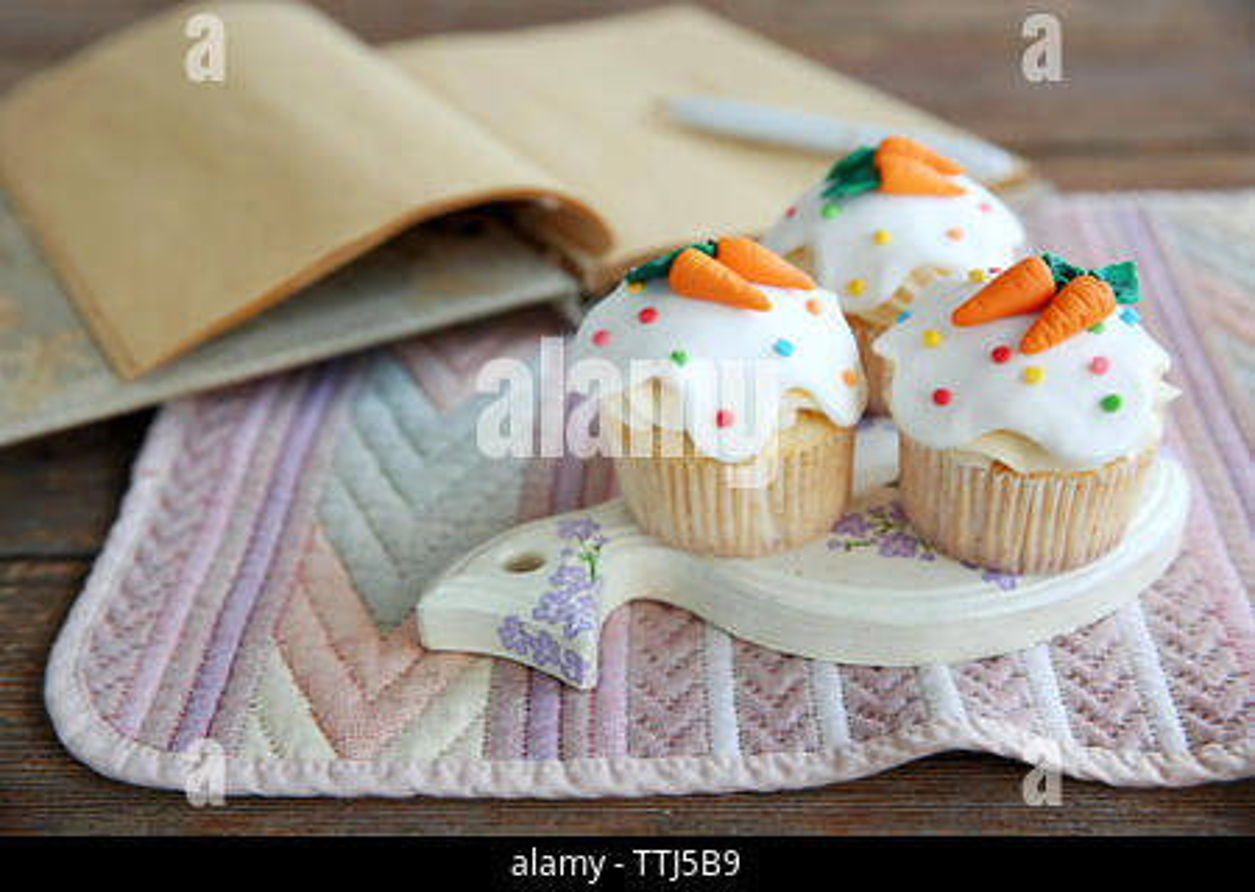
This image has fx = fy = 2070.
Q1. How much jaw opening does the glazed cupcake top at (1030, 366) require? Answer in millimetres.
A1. 69 mm

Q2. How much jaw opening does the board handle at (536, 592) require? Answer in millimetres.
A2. 42 mm

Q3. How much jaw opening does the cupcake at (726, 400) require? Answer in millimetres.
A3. 66 mm

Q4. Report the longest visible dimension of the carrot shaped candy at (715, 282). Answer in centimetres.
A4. 2.6 cm

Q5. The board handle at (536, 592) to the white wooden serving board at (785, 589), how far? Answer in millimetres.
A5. 62 mm

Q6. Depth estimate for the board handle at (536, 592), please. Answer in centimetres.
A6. 51.9 cm

